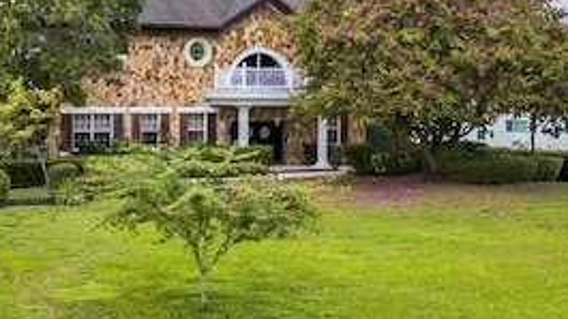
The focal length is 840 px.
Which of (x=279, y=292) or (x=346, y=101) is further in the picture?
(x=346, y=101)

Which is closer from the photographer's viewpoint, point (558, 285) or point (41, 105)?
point (558, 285)

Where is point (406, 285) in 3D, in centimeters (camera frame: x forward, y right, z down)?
(1104, 149, 158)

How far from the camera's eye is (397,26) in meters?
22.2

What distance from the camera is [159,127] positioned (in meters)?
28.9

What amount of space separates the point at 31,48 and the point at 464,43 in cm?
1162

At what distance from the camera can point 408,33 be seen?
21774 mm

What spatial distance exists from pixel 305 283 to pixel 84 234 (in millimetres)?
5169

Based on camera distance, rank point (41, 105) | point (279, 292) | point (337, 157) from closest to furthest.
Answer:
point (279, 292) < point (41, 105) < point (337, 157)

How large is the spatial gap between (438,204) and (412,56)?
155 inches

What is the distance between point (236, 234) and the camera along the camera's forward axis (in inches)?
355

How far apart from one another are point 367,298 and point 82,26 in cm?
1505

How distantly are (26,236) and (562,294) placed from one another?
8.50 meters

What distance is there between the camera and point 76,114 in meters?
27.3

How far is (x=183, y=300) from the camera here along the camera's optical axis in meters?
9.69

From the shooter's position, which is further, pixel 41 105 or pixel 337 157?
pixel 337 157

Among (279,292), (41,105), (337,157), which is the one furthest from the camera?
(337,157)

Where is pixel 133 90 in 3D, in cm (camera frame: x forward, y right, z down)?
(2821, -511, -234)

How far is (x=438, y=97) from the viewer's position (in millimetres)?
21199

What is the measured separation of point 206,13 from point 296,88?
14.1ft

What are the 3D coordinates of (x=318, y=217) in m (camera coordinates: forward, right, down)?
(8.94, 0.33, 0.60)

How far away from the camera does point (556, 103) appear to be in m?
22.9

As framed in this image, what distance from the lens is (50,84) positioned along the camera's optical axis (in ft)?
75.5
